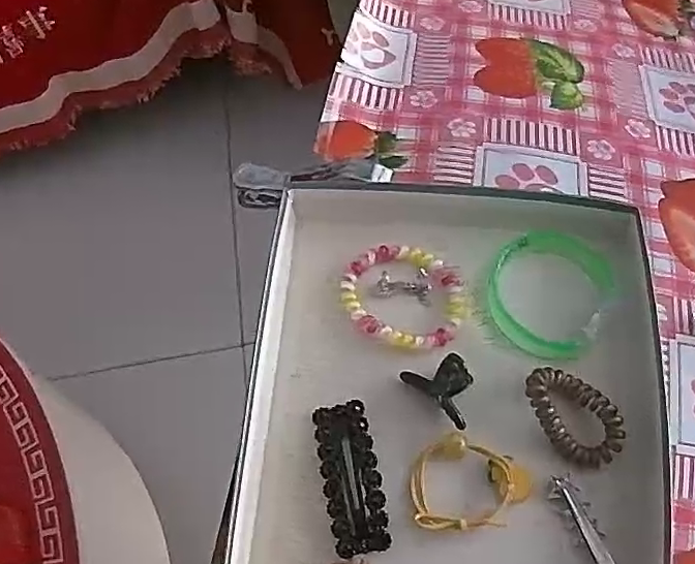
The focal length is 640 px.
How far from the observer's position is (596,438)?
31.1 centimetres

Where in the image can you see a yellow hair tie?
(465, 491)

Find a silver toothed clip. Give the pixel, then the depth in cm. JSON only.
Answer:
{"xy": [583, 527], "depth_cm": 28.7}

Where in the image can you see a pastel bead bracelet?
[404, 298]

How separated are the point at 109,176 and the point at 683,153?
101.2 centimetres

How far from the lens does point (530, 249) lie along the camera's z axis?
368 mm

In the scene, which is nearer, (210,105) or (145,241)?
(145,241)

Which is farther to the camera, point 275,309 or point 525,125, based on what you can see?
point 525,125

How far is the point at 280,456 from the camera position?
32.4 cm

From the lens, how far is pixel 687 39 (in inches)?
19.01

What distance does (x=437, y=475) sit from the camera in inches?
12.22

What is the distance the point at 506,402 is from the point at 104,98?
102.5 centimetres

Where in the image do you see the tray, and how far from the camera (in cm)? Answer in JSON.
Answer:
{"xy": [265, 435], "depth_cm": 32.8}

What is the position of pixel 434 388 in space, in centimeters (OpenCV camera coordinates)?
(4.5, 5.3, 32.0)

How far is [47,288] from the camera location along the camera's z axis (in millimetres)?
1058

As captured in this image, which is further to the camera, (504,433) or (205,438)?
(205,438)

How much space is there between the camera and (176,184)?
1118 mm

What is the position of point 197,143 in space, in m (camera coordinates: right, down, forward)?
(-0.272, -0.266, 1.154)

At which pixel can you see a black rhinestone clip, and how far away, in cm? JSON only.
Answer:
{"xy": [351, 479], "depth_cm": 30.6}

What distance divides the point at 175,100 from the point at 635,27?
93.7cm

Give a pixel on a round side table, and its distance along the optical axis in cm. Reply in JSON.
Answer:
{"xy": [119, 538], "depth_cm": 60.3}

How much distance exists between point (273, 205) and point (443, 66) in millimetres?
172

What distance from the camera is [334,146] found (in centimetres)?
43.3
